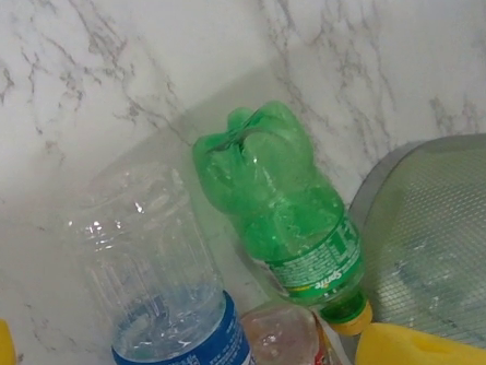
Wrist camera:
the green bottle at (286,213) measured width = 57 mm
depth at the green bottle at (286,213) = 218 mm
